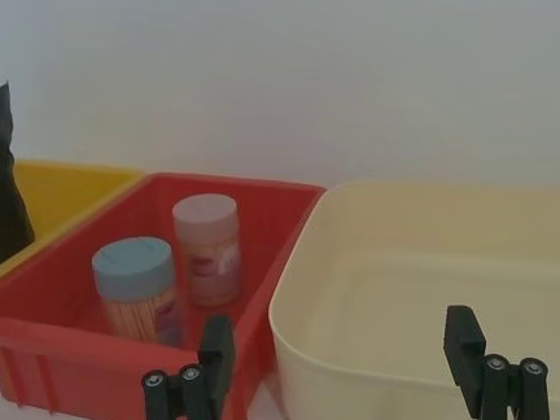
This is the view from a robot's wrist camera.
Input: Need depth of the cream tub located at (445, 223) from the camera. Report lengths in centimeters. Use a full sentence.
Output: From the lens, the cream tub located at (445, 223) is about 46.1 cm away.
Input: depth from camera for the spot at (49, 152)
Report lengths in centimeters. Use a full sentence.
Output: The z-distance from the camera to the spot at (49, 152) is 63.0 cm.
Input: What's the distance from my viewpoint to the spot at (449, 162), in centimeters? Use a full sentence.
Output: The spot at (449, 162) lies at roughly 49.8 cm from the camera.
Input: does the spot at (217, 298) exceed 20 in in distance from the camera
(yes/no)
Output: no
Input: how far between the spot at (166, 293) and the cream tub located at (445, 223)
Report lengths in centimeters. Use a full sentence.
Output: The segment joining the spot at (166, 293) and the cream tub located at (445, 223) has a length of 26.0 cm.
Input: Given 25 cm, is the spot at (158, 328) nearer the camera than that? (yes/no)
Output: no
